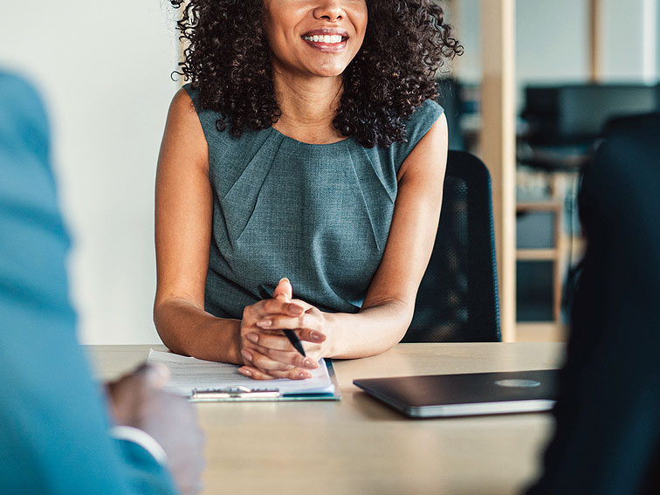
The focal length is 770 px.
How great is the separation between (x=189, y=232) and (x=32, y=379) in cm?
111

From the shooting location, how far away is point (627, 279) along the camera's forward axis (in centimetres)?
41

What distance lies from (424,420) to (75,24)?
1632 mm

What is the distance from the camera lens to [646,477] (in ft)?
1.42

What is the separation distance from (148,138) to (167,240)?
80 centimetres

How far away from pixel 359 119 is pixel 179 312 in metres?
0.54

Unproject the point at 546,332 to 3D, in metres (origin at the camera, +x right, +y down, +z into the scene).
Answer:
(1.11, 0.44, 3.97)

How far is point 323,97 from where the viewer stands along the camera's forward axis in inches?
62.5

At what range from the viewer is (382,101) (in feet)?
5.20

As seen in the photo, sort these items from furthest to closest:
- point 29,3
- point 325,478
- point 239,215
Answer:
point 29,3
point 239,215
point 325,478

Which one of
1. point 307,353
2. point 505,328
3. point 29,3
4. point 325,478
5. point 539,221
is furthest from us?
point 539,221

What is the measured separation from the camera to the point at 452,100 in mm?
3791

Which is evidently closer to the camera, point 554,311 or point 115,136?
point 115,136

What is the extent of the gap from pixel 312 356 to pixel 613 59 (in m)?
8.01

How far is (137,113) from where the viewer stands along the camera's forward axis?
2123 millimetres

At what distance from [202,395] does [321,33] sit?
820mm

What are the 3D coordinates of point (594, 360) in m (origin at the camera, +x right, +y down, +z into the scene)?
(0.15, 0.06, 0.43)

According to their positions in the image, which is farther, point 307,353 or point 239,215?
point 239,215

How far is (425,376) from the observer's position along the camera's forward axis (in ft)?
3.24

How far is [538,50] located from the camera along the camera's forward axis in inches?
368

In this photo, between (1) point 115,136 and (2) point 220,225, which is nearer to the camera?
(2) point 220,225

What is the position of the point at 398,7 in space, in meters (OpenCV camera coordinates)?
(0.14, -0.50, 1.62)

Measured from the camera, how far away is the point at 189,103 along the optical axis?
1.54m
